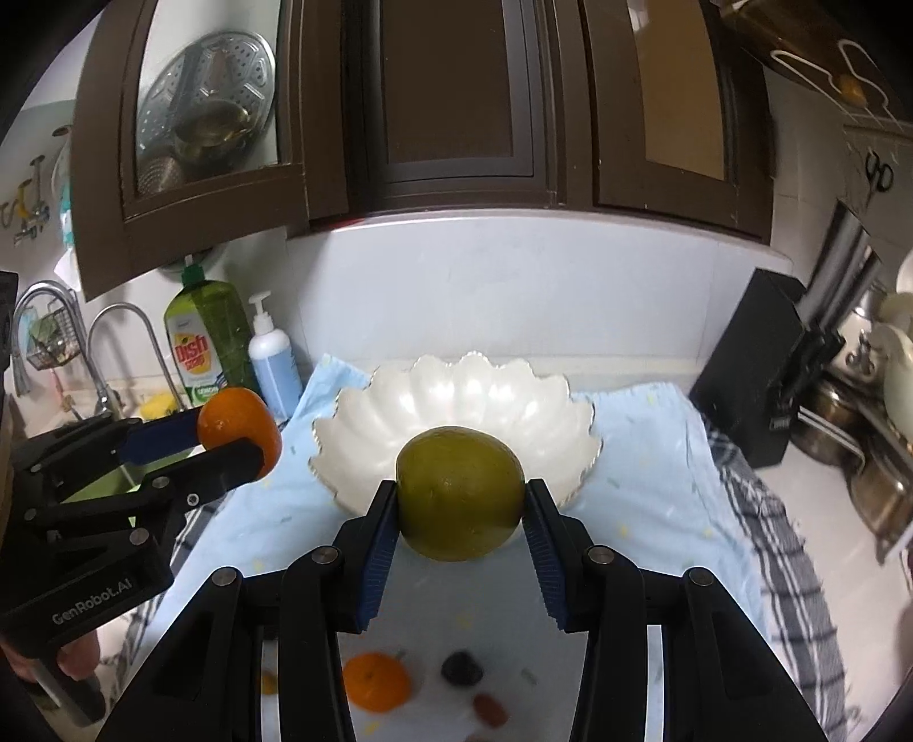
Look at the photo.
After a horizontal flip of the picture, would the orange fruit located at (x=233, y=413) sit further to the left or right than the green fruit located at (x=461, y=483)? Right.
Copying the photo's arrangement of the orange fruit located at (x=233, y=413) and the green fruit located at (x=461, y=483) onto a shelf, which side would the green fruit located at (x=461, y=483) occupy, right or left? Right.
